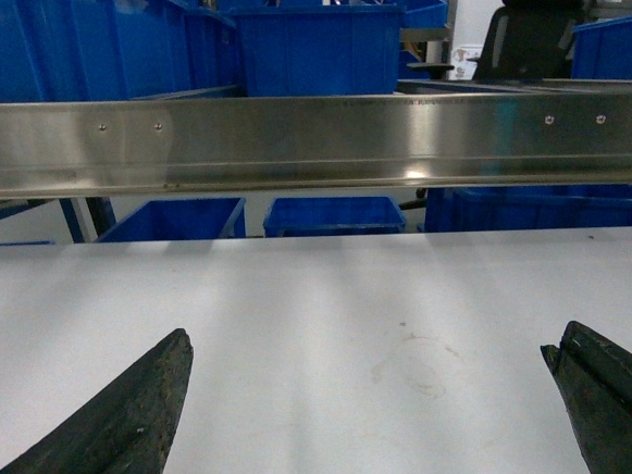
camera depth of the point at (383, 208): 59.3 in
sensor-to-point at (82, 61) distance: 18.5 in
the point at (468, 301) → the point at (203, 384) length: 10.3 in
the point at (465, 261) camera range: 19.7 in
